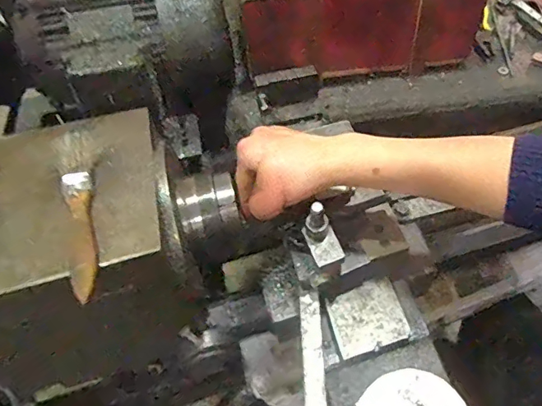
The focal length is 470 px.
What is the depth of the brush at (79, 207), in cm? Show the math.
Opposite edges: (68, 131), (88, 302)
Real size parallel to the image plane ≈ 13.4 cm
Size in the image = √((88 − 68)² + (302 − 131)²) = 172 px
Depth = focal length × real size / size in the image = 470 × 13.4 / 172 = 36.6 cm
